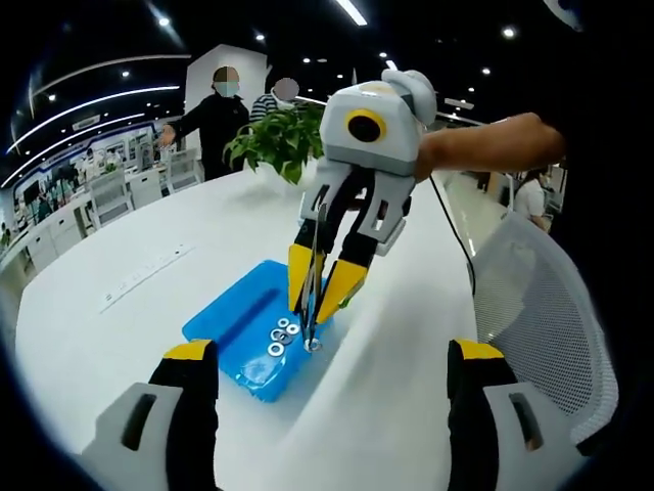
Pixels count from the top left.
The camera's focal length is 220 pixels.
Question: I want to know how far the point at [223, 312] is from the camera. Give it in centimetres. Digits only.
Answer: 24

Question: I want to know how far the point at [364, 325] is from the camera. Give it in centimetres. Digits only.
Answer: 28

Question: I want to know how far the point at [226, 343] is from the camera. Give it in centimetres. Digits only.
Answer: 23

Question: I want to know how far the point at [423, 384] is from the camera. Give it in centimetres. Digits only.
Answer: 19

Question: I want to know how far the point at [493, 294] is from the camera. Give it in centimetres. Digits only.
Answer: 31

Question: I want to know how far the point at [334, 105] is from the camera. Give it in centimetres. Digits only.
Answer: 12

